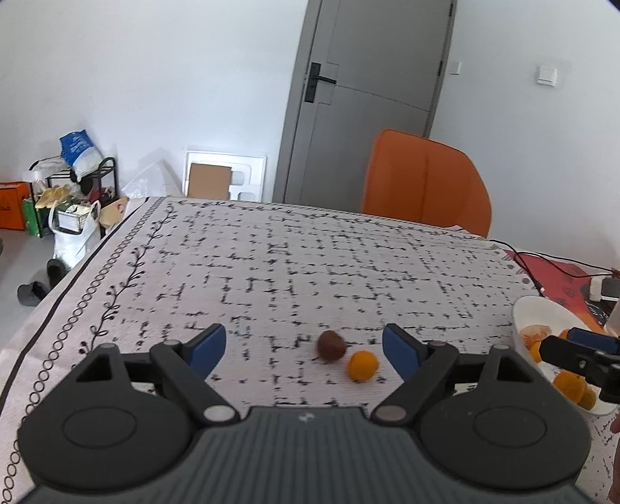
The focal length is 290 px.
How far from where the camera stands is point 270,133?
1.54 meters

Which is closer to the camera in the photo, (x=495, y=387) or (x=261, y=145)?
(x=495, y=387)

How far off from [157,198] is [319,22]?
4.667ft

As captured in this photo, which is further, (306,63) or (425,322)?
(306,63)

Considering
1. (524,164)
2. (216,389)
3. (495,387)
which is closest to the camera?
(495,387)

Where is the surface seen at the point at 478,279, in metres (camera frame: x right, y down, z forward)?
(0.259, 0.041, 0.396)

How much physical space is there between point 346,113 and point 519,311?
4.910ft

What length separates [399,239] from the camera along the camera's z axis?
0.45m

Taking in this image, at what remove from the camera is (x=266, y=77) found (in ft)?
4.49

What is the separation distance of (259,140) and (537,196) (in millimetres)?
1406

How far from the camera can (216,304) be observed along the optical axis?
0.837ft

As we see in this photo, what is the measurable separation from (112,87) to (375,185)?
1.62 m

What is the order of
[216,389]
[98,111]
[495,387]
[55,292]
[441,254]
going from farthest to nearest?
[98,111], [441,254], [55,292], [216,389], [495,387]

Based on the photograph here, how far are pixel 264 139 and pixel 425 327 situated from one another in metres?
1.50

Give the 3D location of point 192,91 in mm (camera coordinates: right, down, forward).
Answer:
(-639, -888, 1344)

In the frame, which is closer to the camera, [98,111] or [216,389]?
[216,389]

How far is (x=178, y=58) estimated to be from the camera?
48.21 inches

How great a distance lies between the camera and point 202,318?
0.771ft

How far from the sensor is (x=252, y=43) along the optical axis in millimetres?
1255

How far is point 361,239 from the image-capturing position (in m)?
0.43

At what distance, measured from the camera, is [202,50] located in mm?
1229

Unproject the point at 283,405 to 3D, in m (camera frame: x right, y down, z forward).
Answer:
(-0.018, 0.107, 0.185)

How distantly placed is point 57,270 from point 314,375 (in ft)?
5.41
